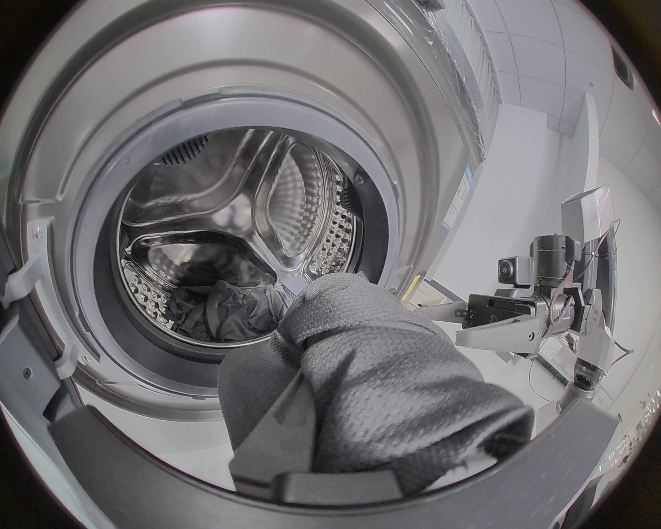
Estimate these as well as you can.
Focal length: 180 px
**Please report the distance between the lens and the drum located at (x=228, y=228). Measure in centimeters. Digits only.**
35.0

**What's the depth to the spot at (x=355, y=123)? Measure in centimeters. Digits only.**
10.7

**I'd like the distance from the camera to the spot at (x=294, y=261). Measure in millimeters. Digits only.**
521

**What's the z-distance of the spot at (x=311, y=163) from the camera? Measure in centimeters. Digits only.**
40.6

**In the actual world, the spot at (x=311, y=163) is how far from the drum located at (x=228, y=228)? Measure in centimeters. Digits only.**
25.0

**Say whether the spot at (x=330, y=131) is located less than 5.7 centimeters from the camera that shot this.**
No.

